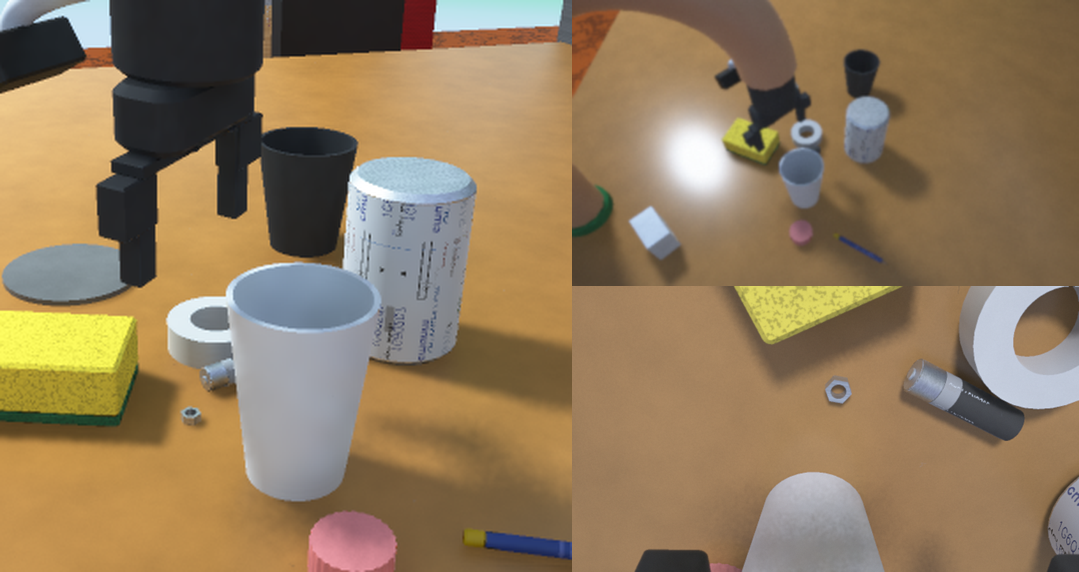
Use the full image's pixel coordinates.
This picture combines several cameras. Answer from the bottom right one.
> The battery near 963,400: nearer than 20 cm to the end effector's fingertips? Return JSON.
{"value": true}
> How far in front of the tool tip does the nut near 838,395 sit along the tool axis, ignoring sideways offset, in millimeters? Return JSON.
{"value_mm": 99}
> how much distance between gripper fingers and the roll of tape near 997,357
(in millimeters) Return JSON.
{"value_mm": 99}
